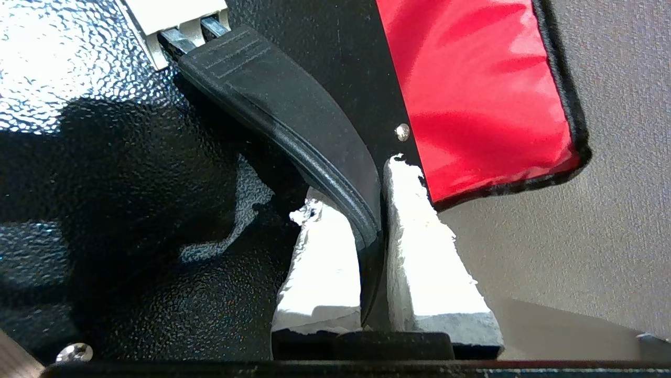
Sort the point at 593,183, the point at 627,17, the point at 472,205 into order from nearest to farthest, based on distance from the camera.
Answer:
the point at 627,17, the point at 593,183, the point at 472,205

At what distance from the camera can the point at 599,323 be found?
32.1cm

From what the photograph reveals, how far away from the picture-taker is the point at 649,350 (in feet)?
0.975

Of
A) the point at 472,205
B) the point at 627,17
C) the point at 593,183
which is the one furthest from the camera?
the point at 472,205

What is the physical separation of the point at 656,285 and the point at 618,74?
173 mm

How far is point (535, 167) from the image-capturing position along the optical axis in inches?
11.34

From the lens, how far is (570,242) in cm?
30.0

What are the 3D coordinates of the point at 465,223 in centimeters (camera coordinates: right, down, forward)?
(14.6, 3.8, 38.1)

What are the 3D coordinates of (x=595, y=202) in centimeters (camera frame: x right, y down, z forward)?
(20.6, 1.0, 26.7)

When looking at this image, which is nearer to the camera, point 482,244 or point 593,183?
point 593,183

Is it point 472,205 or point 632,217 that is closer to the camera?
point 632,217

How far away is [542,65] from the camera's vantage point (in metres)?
0.245

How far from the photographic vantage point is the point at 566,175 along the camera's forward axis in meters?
0.273

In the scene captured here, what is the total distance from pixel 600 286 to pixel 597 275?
0.039 ft

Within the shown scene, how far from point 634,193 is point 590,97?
3.10 inches

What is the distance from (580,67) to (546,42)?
28mm

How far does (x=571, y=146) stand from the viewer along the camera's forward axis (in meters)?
0.259

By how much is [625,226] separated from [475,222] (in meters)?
0.132

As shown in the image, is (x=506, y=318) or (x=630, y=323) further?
(x=506, y=318)

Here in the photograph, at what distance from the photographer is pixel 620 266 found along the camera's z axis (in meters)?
0.278

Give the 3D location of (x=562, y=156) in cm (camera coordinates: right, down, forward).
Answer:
(18.0, -2.6, 26.7)

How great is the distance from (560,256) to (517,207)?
6.0 centimetres

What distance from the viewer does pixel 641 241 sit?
25.7 cm
